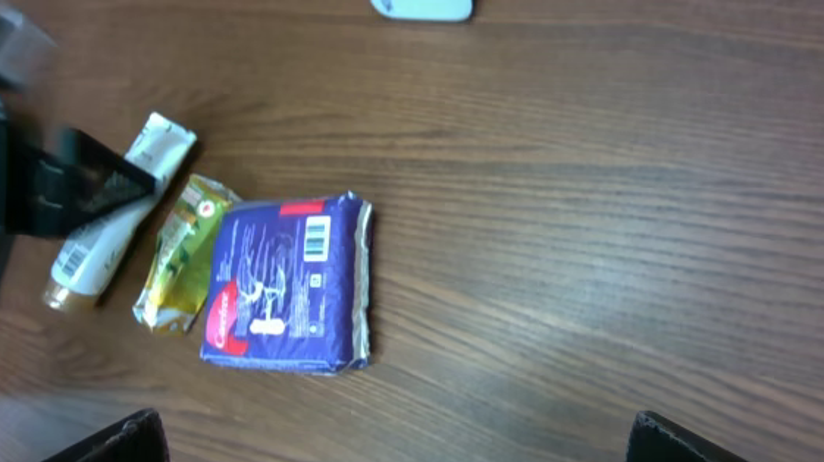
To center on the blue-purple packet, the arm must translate left.
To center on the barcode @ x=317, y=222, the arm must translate left.
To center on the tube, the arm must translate left.
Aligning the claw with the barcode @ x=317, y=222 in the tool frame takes 2.2 inches left and 1.8 inches down.
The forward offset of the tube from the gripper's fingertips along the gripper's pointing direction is 12.7 inches.
